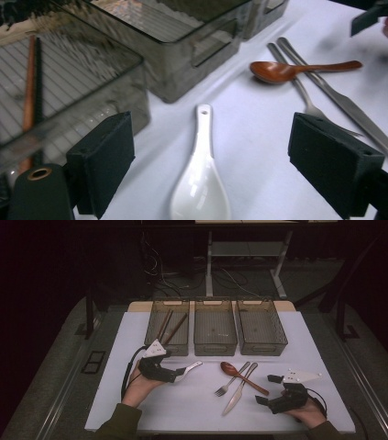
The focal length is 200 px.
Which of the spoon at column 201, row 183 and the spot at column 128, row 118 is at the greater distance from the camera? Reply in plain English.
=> The spoon at column 201, row 183 is the more distant one.
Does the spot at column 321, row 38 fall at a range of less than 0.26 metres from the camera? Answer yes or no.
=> No
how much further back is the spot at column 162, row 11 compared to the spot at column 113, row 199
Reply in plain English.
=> Looks like 0.20 metres.
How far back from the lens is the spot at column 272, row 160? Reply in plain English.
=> 0.19 metres.
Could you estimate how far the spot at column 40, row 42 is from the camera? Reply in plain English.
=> I'd estimate 0.27 metres.
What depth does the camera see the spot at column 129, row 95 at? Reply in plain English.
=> About 0.15 metres.
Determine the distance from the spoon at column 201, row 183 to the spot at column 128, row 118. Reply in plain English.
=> Somewhere around 0.10 metres.
